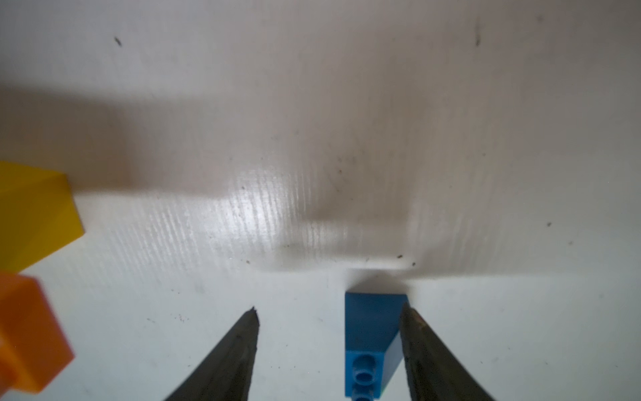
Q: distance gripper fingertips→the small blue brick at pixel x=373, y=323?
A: roughly 24 millimetres
